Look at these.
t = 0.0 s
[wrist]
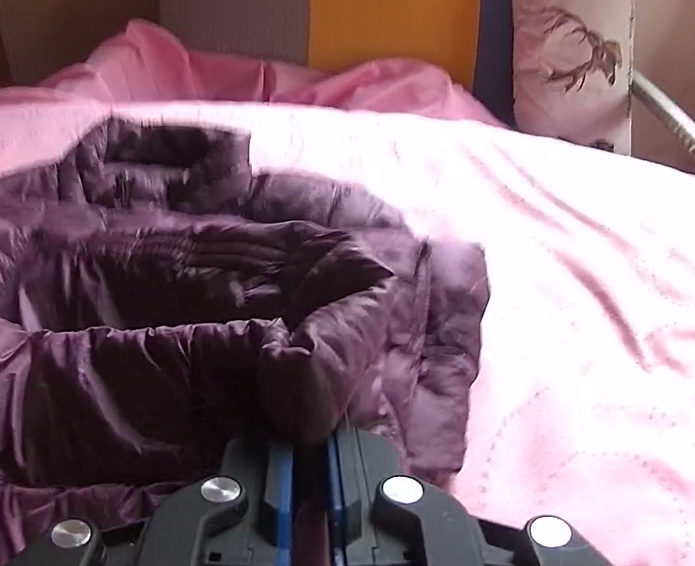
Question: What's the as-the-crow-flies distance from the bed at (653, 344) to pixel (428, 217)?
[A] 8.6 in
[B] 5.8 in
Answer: [A]

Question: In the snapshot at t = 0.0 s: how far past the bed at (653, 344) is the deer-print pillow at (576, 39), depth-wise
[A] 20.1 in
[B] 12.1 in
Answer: [A]

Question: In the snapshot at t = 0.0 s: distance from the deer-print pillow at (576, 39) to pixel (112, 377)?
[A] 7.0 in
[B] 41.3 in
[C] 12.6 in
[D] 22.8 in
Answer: [B]

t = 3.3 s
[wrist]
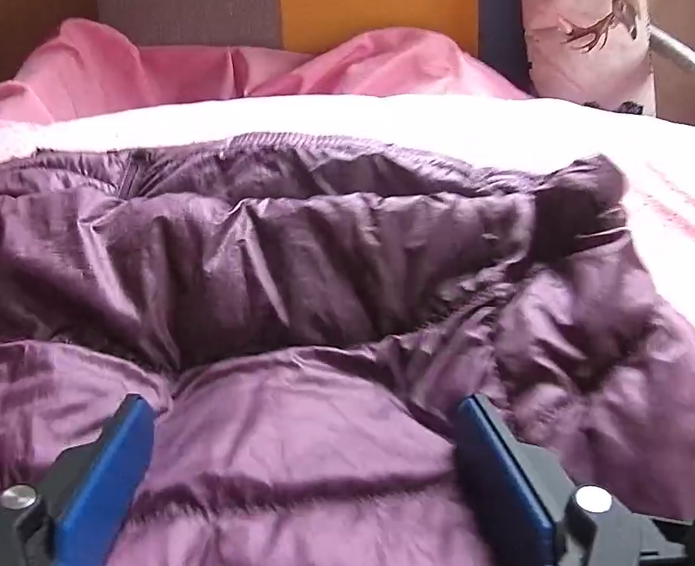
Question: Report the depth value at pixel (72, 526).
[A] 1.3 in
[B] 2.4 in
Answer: [B]

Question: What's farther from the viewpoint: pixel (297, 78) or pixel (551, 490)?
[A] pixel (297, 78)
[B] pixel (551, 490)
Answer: [A]

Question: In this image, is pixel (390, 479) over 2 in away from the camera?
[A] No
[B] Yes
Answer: [B]

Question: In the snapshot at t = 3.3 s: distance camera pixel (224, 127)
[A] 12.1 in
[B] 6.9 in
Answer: [A]

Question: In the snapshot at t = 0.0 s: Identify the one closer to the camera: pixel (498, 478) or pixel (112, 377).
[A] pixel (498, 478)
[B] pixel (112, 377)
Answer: [B]

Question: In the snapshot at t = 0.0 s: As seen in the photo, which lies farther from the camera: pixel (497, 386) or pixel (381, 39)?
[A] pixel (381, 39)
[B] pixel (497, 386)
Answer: [A]

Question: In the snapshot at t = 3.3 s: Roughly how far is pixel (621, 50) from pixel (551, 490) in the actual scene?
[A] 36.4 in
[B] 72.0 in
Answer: [A]

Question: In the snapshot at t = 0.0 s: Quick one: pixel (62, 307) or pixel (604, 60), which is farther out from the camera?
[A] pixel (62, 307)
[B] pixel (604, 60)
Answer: [B]

